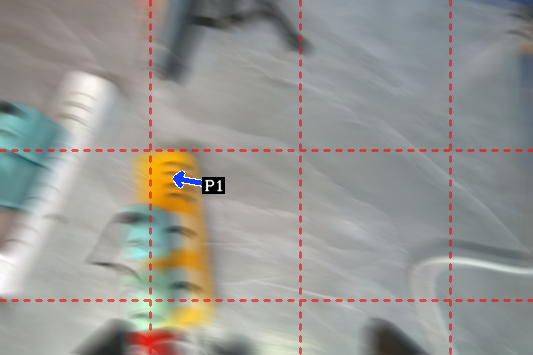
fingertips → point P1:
18.4 cm
